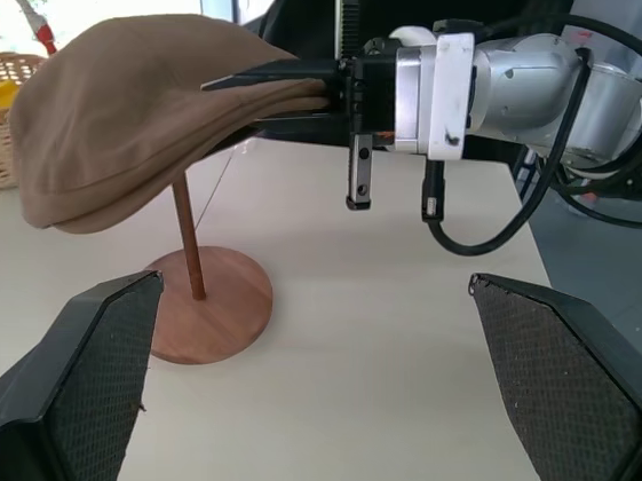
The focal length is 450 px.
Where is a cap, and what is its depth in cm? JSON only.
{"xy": [127, 113], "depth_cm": 25.1}
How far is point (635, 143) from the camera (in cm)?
26.0
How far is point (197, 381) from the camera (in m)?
0.36
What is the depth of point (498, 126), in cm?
25.7
